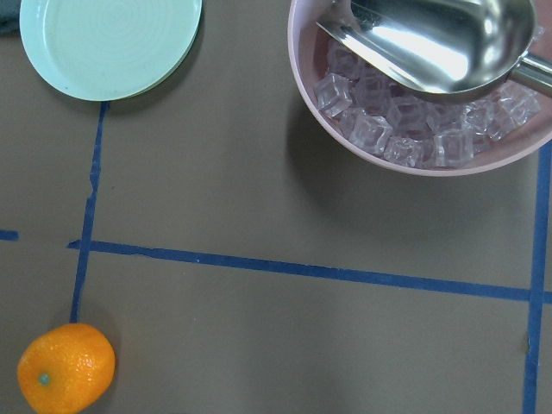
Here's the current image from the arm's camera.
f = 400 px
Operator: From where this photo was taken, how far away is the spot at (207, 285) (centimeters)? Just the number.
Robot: 36.4
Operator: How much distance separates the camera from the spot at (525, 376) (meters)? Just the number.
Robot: 0.323
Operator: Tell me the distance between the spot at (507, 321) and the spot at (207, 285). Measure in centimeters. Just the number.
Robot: 25.7
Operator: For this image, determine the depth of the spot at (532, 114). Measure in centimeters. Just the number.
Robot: 28.4
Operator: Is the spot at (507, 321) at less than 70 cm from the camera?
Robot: Yes.
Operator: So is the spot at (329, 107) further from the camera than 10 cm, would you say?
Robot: Yes.
